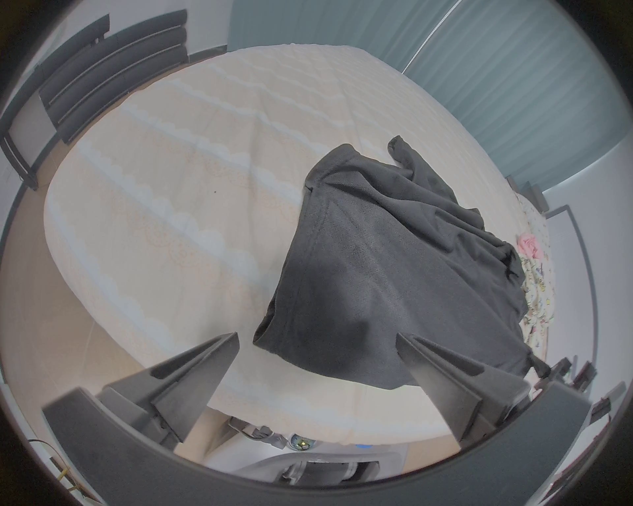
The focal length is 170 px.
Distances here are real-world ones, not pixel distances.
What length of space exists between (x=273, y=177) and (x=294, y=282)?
3.82 inches

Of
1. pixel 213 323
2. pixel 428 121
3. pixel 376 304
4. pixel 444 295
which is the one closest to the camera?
pixel 213 323

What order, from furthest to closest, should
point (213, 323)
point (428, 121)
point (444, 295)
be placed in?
point (428, 121), point (444, 295), point (213, 323)

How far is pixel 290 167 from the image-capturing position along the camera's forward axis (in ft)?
0.52

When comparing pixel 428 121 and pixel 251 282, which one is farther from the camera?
pixel 428 121

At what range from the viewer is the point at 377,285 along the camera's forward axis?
0.14 meters

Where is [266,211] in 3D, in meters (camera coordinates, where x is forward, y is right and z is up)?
(0.137, -0.040, 0.034)

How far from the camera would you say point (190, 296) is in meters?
0.10

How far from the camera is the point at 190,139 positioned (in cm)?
13.2

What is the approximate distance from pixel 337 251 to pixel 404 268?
0.242ft

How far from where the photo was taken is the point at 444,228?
194 millimetres

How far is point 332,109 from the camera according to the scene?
8.52 inches

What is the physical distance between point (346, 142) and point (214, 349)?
0.25 m

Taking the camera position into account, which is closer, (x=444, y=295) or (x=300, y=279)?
(x=300, y=279)

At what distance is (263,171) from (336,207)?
76 millimetres

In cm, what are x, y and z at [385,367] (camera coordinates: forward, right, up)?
(12.2, 6.0, -9.7)

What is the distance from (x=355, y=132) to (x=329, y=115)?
49 millimetres

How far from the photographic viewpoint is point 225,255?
0.382 feet

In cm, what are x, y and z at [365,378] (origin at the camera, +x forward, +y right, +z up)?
(11.6, 4.0, -10.1)

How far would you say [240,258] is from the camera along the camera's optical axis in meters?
0.12

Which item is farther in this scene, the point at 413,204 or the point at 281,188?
the point at 413,204

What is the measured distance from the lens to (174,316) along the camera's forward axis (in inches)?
3.68

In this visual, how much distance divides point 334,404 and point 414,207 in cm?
21.2
